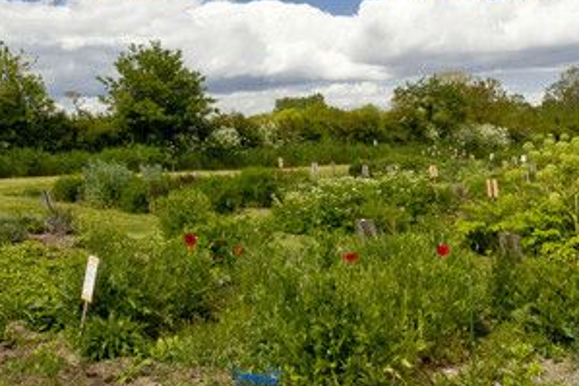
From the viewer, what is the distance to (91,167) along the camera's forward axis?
60.0ft

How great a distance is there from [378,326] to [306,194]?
32.7 feet

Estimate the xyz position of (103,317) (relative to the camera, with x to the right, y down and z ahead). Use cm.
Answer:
(-162, 106, 604)

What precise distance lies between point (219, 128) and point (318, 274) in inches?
1138

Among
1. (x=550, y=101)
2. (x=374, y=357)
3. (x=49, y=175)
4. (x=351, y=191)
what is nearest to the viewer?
(x=374, y=357)

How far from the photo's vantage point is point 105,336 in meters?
5.63

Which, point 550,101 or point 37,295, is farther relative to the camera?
point 550,101

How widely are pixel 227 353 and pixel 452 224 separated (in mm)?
7797

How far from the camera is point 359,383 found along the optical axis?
13.8ft

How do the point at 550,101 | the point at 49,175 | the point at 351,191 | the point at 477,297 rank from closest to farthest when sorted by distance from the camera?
the point at 477,297 < the point at 351,191 < the point at 49,175 < the point at 550,101

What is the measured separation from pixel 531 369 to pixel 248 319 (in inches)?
91.0

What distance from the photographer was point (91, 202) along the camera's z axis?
57.8 feet

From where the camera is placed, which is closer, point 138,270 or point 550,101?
point 138,270

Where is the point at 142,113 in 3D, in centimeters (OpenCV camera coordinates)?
(-614, -333, 2812)

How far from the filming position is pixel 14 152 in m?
27.4

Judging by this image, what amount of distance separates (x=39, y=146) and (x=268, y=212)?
1675 centimetres

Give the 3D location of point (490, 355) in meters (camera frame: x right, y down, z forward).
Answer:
(1.57, 1.26, 5.57)

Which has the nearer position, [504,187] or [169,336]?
[169,336]

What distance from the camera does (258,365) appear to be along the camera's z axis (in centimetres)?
496

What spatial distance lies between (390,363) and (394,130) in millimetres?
36083

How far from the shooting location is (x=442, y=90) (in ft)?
132

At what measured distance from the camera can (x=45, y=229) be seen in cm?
1256

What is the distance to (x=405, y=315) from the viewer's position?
5.41m
